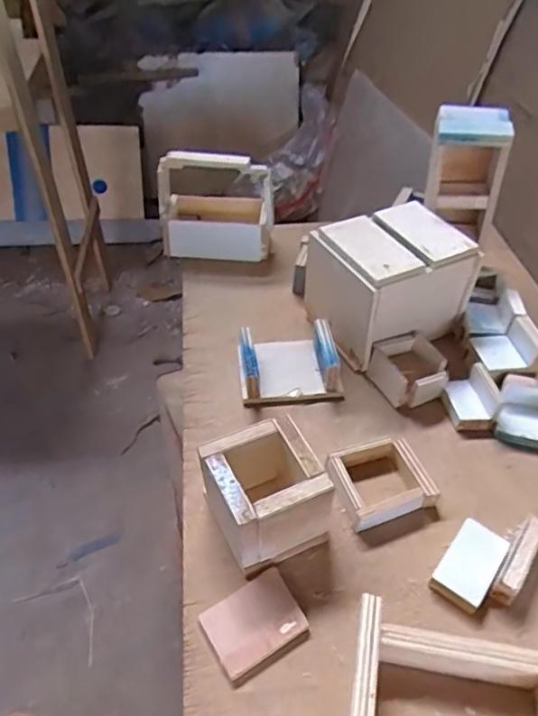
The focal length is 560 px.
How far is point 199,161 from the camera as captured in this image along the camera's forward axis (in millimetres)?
800

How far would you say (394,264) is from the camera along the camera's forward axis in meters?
0.625

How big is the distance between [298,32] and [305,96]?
1.564ft

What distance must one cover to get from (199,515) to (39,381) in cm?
149.7

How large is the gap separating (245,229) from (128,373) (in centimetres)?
104.1

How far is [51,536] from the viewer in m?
1.363

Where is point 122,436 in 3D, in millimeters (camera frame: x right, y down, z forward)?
(-411, 219, 1569)

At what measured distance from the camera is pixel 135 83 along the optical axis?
2060 mm

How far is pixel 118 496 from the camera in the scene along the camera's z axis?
143.0cm

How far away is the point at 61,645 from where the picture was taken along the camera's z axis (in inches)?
46.82

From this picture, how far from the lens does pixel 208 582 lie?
51.2 centimetres

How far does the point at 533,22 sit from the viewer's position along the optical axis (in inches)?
45.81

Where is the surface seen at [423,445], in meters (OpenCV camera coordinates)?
(0.170, 0.096, 0.616)

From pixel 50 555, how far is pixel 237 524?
105.1cm

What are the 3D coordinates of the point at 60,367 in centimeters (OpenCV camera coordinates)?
(-67.7, 3.1, 181.5)

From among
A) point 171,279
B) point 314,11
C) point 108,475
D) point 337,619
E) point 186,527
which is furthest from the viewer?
point 314,11

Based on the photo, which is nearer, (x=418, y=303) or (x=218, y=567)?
(x=218, y=567)

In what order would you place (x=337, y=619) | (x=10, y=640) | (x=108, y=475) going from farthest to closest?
(x=108, y=475) > (x=10, y=640) > (x=337, y=619)

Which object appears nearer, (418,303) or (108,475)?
(418,303)

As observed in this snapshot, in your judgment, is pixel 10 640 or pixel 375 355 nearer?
pixel 375 355

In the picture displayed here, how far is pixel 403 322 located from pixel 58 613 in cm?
103.0

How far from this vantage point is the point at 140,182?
91.83 inches

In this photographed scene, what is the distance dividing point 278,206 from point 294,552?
191.6 centimetres
